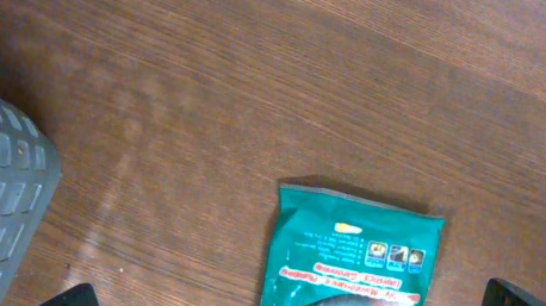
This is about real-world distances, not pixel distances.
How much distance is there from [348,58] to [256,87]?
87mm

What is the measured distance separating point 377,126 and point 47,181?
0.276 m

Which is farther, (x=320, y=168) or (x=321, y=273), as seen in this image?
(x=320, y=168)

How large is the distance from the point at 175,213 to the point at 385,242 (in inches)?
6.99

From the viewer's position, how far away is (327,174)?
339mm

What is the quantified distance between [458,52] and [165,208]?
300mm

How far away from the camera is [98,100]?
347 millimetres

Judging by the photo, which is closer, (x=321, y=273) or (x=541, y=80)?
(x=321, y=273)

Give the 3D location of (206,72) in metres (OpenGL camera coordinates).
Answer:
(-0.058, 0.072, -0.350)

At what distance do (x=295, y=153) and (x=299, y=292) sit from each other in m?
0.118

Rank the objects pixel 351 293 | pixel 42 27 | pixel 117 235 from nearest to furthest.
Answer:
pixel 351 293
pixel 117 235
pixel 42 27

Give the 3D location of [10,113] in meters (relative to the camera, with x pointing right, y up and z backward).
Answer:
(-0.175, 0.026, -0.267)

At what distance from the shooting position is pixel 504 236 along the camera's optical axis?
0.331 meters

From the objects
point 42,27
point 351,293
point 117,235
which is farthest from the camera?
point 42,27

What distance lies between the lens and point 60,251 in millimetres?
331

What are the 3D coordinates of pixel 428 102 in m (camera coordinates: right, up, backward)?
(0.142, 0.046, -0.346)

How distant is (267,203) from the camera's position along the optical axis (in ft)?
1.101

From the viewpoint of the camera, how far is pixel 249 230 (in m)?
0.333

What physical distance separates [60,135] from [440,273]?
352mm

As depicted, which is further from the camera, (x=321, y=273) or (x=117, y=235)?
(x=117, y=235)

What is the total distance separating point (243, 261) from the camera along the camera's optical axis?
12.97 inches

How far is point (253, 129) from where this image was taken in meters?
0.344

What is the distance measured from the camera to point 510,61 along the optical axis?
35.1 cm
